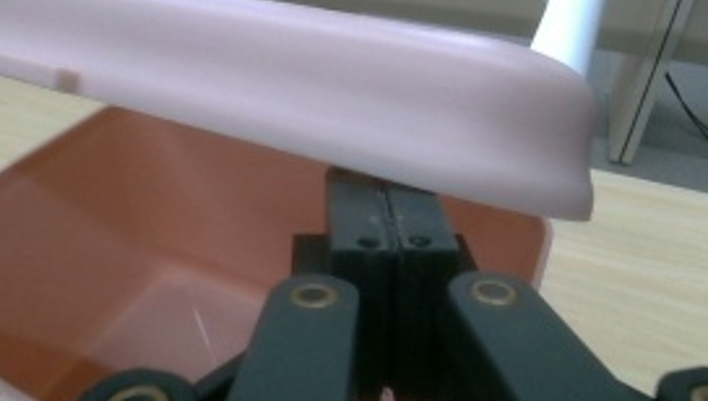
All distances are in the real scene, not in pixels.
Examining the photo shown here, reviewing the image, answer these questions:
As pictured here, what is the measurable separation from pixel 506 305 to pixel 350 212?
0.03m

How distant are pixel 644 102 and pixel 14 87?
149.1cm

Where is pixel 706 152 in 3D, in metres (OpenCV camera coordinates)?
(1.018, -0.142, 1.687)

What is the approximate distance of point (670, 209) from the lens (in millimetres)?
440

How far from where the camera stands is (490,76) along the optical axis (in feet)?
0.26

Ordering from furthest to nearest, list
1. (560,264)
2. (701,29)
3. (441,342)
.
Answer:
(701,29)
(560,264)
(441,342)

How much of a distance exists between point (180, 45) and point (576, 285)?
336mm

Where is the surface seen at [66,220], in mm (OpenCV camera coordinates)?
(-140, 10, 268)

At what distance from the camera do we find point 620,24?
1446 mm

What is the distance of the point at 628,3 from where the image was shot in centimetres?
141.4

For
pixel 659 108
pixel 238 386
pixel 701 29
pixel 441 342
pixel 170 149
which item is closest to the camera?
pixel 238 386

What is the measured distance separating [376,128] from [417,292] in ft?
0.08

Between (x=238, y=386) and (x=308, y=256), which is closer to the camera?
(x=238, y=386)

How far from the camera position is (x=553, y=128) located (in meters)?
0.08

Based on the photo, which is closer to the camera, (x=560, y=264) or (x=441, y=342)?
(x=441, y=342)

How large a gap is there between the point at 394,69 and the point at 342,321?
38 mm

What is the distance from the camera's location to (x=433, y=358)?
80 mm

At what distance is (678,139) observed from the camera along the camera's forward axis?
1734 mm

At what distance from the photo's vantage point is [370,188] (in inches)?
3.70

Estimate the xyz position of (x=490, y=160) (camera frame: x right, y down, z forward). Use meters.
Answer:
(0.019, -0.006, 0.081)

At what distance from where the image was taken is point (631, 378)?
0.32 meters

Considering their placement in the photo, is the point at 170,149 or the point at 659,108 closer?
the point at 170,149

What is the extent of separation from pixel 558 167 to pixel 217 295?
0.948 feet
